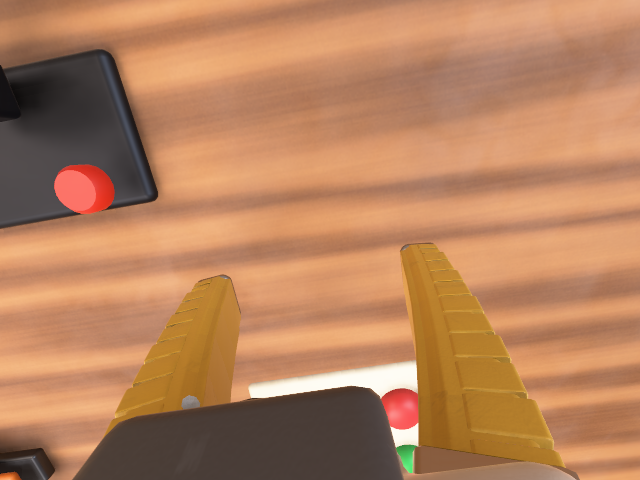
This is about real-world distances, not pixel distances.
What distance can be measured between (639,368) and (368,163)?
10.72 inches

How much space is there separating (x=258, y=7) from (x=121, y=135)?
0.109 m

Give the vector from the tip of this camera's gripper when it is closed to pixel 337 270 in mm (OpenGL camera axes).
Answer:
(14, 3, -43)

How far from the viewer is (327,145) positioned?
18.6 centimetres

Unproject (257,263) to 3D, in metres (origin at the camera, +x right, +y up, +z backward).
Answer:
(-0.044, -0.017, -0.209)

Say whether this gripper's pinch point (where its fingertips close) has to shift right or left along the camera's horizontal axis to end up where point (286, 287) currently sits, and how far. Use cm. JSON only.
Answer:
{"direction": "left", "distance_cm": 2.3}

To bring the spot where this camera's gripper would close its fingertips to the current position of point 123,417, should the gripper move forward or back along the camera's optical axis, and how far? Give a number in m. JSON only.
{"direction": "back", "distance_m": 0.092}

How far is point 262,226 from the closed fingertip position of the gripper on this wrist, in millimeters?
62

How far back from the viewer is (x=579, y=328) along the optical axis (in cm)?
22.4

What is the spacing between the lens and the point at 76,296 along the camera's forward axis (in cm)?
21.7

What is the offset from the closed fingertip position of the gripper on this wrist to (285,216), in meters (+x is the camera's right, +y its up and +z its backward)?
(-0.022, 0.041, -0.032)

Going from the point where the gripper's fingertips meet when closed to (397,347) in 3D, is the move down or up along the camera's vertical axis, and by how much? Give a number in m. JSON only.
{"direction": "down", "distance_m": 0.059}

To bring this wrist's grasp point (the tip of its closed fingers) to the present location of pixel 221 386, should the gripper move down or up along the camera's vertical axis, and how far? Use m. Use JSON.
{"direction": "down", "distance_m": 0.027}

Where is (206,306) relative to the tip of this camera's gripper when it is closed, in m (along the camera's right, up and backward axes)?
(-0.049, -0.005, 0.037)

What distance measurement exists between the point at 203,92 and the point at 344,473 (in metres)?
0.202

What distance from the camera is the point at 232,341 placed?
0.452 feet

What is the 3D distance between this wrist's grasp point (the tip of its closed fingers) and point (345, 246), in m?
0.047

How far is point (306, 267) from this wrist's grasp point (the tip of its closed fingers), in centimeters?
4.4

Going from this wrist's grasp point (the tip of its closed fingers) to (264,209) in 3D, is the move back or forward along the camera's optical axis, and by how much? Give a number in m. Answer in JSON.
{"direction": "forward", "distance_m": 0.031}

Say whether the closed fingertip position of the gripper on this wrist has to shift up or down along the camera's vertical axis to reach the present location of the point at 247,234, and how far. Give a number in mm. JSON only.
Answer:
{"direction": "up", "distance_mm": 29}
